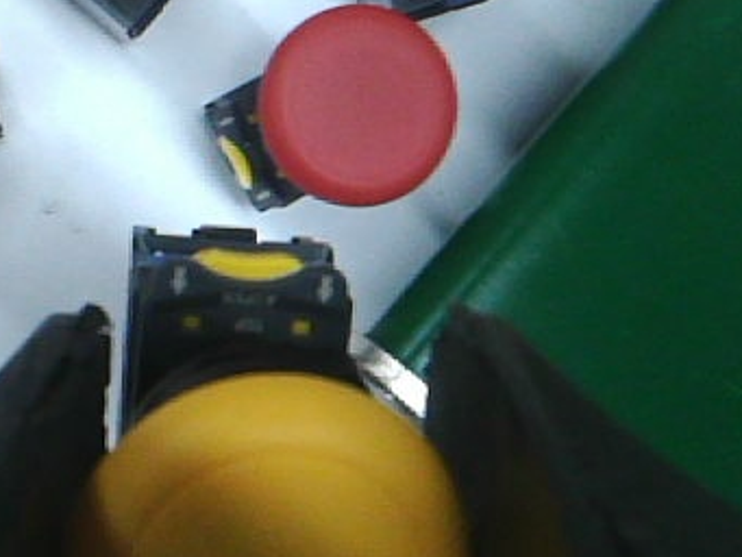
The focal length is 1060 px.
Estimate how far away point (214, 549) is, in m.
0.097
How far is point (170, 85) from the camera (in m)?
0.269
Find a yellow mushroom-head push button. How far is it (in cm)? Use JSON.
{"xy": [266, 549], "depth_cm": 9.6}
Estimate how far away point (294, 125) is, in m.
0.196
